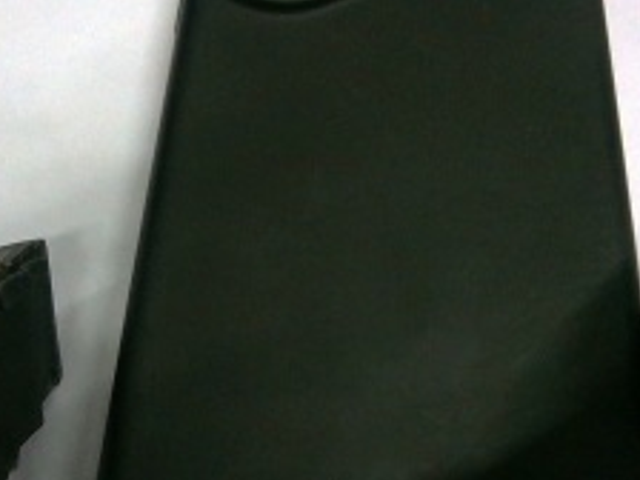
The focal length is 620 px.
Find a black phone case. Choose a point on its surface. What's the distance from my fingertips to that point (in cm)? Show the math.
Where the fingertips would meet: pixel (344, 290), depth ≈ 11.4 cm
Black phone case: pixel (381, 432), depth ≈ 7.9 cm
Forward = object depth - fingertip depth = 7.9 - 11.4 = -3.5 cm
Right of the fingertips ≈ 0.2 cm
Down from the fingertips ≈ 1.6 cm
Straight-line distance = √(forward² + right² + down²) = √((-3.5)² + 0.2² + 1.6²) = 3.9 cm
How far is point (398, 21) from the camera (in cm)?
10.8
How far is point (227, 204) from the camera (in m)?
0.087
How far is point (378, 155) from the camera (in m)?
0.099
